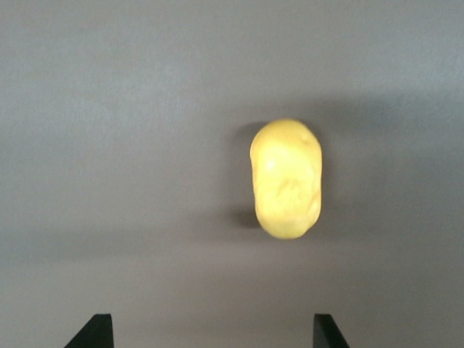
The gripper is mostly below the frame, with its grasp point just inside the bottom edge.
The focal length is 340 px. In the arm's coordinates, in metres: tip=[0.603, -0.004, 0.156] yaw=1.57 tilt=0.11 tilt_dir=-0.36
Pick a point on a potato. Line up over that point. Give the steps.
Potato: at (284, 178)
Spot straight below the gripper: (230, 243)
Offset right in the picture ≈ 0.043 m
Offset up in the picture ≈ 0.066 m
Picture right, in the arm's axes = (cos(yaw), sin(yaw)) = (cos(1.57), sin(1.57)) = (0.001, 1.000)
Picture up, in the arm's axes = (-sin(yaw), cos(yaw)) = (-1.000, 0.001)
Move = offset right · picture right + offset up · picture up = 0.043 · (0.001, 1.000) + 0.066 · (-1.000, 0.001) = (-0.066, 0.043) m
Target = tip + move = (0.603, -0.004) + (-0.066, 0.043) = (0.537, 0.039) m
Length of the move = √((-0.066)² + 0.043²) = 0.079 m
Lined up before moving (within 0.02 m)? 0.079 ≥ 0.02, so no
